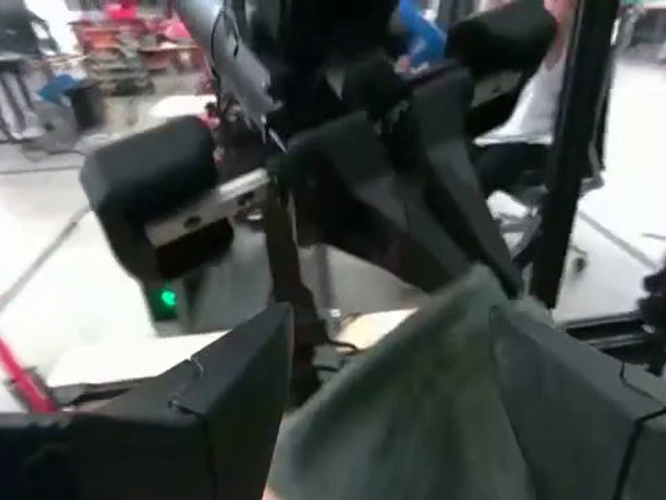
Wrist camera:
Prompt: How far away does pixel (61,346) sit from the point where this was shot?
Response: I'd say 208.8 cm.

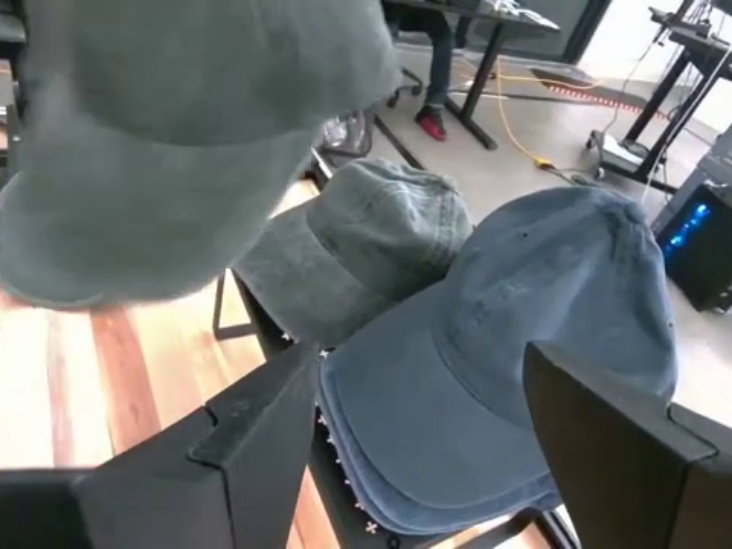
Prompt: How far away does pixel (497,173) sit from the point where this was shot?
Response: I'd say 290.6 cm.

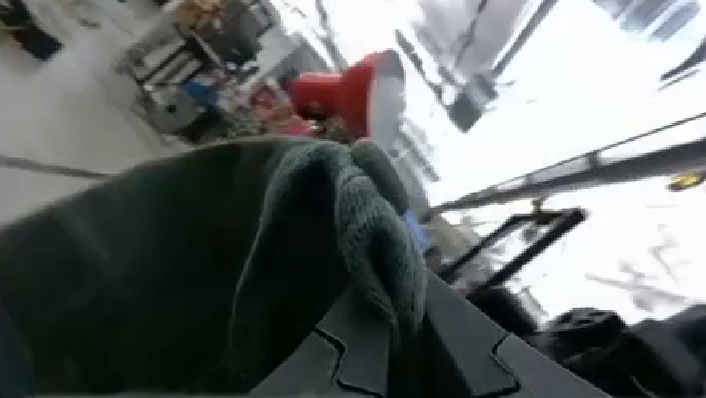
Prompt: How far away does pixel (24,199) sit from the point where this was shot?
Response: I'd say 246.8 cm.

